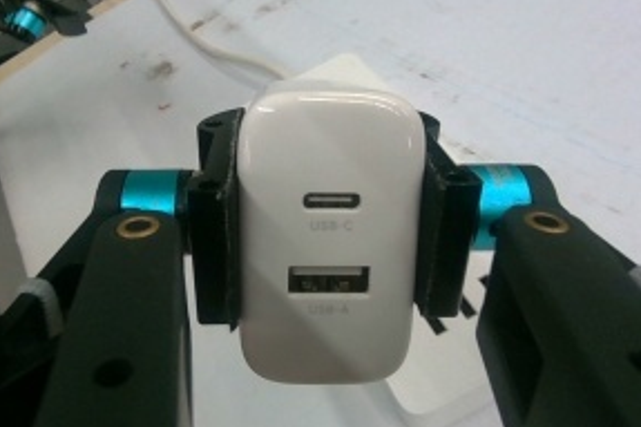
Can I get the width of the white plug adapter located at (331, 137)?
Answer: approx. 33 mm
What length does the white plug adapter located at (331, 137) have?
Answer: approx. 60 mm
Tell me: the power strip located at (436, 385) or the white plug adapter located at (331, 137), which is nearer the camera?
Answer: the white plug adapter
